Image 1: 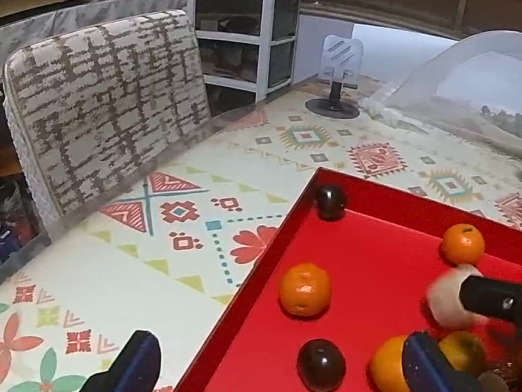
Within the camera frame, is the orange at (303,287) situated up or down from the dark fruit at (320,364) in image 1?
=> Up
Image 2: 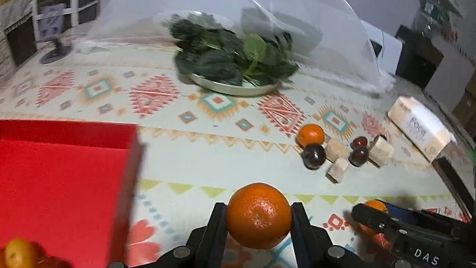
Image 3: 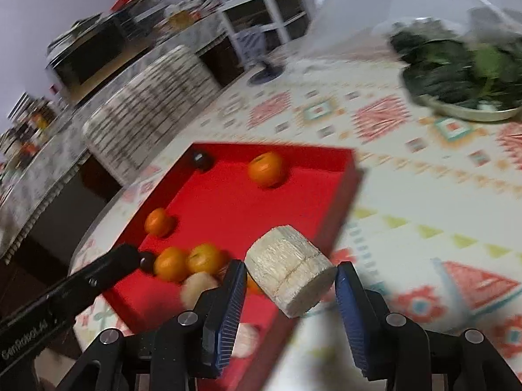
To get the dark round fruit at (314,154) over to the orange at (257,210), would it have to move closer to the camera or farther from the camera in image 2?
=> Closer
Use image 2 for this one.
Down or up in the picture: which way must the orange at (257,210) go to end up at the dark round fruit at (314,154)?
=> Up
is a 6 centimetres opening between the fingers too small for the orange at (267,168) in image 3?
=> No
